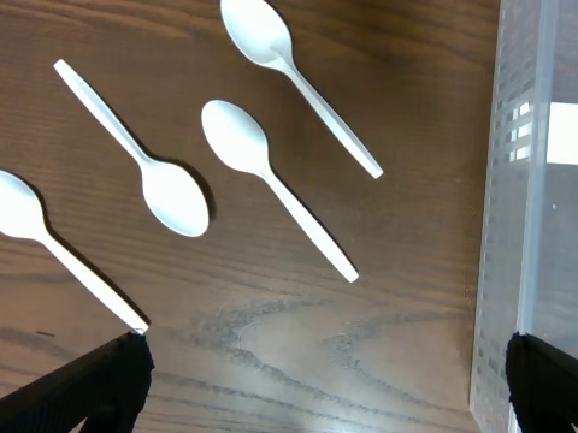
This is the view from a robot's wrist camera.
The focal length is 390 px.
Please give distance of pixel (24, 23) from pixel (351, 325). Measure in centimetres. About 32.6 centimetres.
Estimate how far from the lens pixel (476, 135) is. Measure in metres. About 0.279 metres.
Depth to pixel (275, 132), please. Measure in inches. About 11.4 inches.
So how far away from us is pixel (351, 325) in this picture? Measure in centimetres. About 28.6 centimetres.
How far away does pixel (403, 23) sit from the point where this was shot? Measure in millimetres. About 282 millimetres.
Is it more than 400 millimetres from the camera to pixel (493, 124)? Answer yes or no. No.
